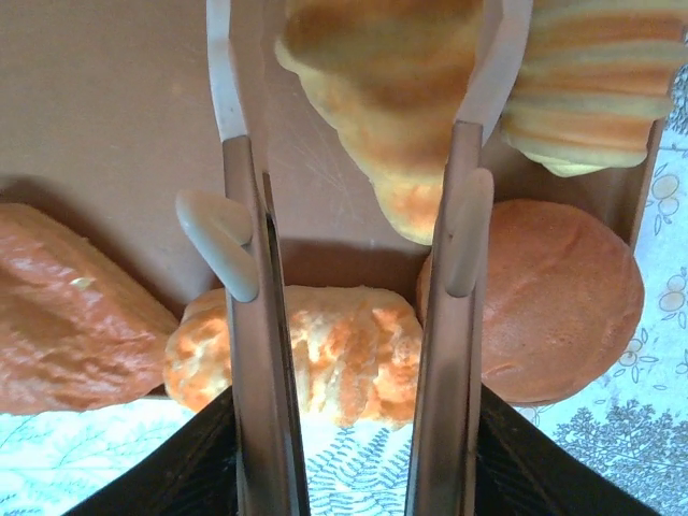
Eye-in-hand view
How far into the scene is the round bun near column 559, row 302, counting from the camera in inches? A rough figure will do.
=> ~6 inches
How far from the camera would you say the ridged loaf near column 324, row 348 is in inches? A rough figure will do.
=> ~7 inches
From the camera, how far is the spot at column 14, row 167 in inches? A rough figure will do.
=> ~7 inches
The spot at column 105, row 206 is how far from the camera in inches? A rough figure will do.
=> ~8 inches
So is the spot at column 598, row 261 further from the camera than 8 inches, would you say? Answer yes or no.
=> no
Tell me the distance from the viewpoint to the spot at column 271, row 85. [inches] A rough figure will do.
=> ~7 inches
